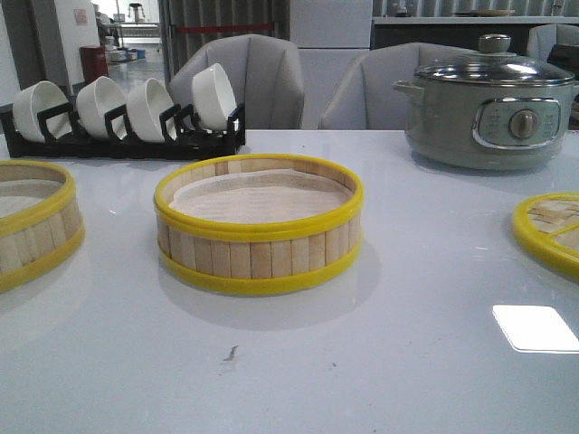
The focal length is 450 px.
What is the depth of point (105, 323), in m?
0.37
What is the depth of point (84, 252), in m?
0.48
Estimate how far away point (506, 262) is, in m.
0.46
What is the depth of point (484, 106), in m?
0.64
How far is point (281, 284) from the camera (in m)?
0.40
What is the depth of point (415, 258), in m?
0.47
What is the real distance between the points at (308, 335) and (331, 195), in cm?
21.6
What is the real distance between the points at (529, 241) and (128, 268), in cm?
41.2
